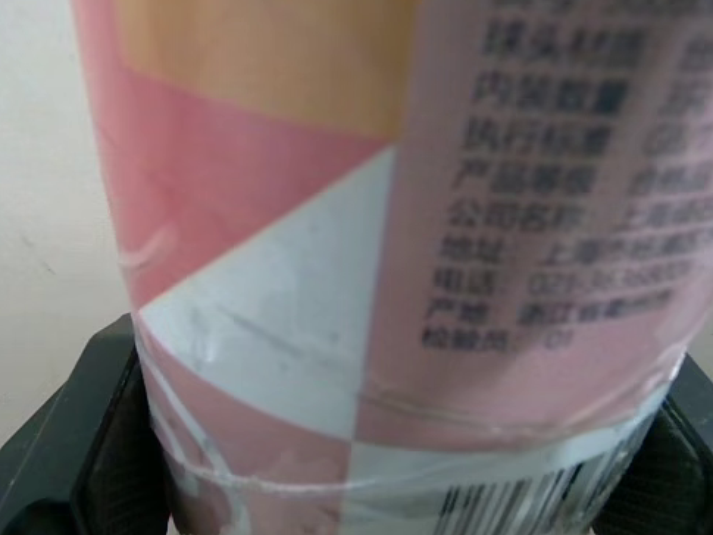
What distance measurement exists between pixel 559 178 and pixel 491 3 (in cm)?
1.5

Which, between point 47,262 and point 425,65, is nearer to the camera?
point 425,65

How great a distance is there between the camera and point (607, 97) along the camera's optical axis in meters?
0.045

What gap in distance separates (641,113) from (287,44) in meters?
0.028

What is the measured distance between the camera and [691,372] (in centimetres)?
7.0

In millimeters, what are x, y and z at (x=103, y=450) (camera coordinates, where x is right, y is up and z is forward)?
(-26, -19, 60)

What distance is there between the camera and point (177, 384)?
5.8 centimetres

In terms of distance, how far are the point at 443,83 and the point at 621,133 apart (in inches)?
0.61

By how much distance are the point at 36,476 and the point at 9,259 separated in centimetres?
7.7

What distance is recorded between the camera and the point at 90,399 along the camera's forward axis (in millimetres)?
64

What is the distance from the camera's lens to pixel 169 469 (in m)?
0.067

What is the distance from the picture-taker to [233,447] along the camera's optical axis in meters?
0.058

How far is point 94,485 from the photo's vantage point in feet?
0.190

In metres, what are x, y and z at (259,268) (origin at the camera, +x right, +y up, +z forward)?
(-0.009, 0.000, 0.053)

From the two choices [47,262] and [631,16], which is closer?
[631,16]

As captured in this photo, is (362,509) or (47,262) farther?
(47,262)

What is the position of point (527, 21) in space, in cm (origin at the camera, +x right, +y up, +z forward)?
(1.2, 1.8, 4.2)

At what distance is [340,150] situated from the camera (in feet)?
0.152

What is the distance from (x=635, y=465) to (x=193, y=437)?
2.00 inches

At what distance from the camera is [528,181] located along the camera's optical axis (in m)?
0.048

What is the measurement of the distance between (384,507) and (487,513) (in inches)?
0.41
